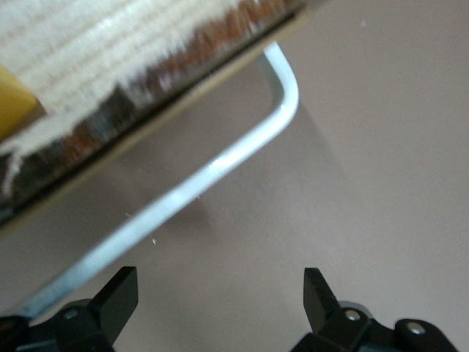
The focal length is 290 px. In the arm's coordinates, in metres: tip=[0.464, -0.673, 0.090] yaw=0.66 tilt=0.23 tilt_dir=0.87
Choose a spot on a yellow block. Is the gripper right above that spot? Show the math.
Yellow block: pixel (18, 102)
Going straight down, the gripper lands at: (202, 244)
Offset right in the image ≈ -0.090 m
Offset up in the image ≈ 0.100 m
Image right, in the arm's axes = (cos(yaw), sin(yaw)) = (cos(0.66), sin(0.66)) = (0.790, 0.613)
Image up, in the arm's axes = (-sin(yaw), cos(yaw)) = (-0.613, 0.790)
Move = offset right · image right + offset up · image up = -0.090 · (0.790, 0.613) + 0.100 · (-0.613, 0.790) = (-0.132, 0.024) m
Goal = tip + move = (0.464, -0.673) + (-0.132, 0.024) = (0.332, -0.649) m
Length of the move = √((-0.132)² + 0.024²) = 0.134 m
Lined up (within 0.02 m)? 0.134 ≥ 0.02, so no
